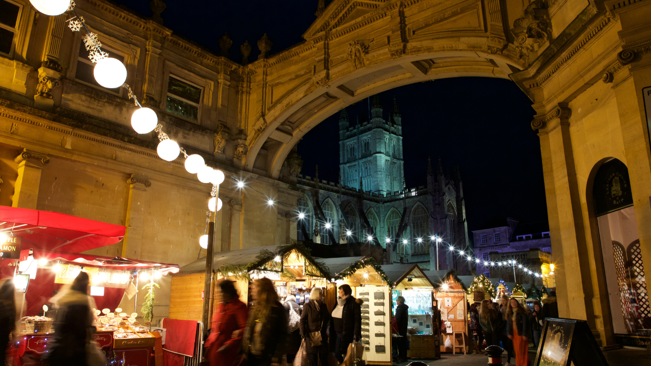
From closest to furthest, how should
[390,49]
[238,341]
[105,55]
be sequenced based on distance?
[238,341], [105,55], [390,49]

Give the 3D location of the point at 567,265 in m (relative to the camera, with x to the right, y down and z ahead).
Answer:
(4.39, 1.49, 7.80)

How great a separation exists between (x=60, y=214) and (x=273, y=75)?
958cm

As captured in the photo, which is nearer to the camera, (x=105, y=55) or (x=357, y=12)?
(x=105, y=55)

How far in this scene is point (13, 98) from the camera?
10.6m

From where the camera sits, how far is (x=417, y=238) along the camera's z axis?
5808 centimetres

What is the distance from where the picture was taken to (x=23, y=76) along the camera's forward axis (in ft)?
35.8

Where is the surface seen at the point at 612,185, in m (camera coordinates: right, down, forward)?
(4.91, 0.05, 7.34)

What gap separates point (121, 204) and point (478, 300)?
42.4ft

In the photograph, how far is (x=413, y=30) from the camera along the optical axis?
12.3 m

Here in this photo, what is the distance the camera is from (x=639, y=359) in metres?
5.94

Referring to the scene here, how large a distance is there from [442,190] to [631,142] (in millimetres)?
50795

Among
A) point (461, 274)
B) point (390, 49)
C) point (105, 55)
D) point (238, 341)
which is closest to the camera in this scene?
point (238, 341)

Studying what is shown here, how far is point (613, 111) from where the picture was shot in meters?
6.90

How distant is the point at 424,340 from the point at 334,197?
130 feet

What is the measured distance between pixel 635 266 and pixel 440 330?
26.8ft

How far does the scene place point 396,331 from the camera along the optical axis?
1314 centimetres

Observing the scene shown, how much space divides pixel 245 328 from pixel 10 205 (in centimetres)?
929

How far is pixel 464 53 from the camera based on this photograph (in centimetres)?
1111

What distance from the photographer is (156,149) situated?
1331cm

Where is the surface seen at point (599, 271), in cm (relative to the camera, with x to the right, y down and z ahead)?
(473, 153, 744)

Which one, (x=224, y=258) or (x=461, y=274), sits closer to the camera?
(x=224, y=258)

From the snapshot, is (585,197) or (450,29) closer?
(585,197)
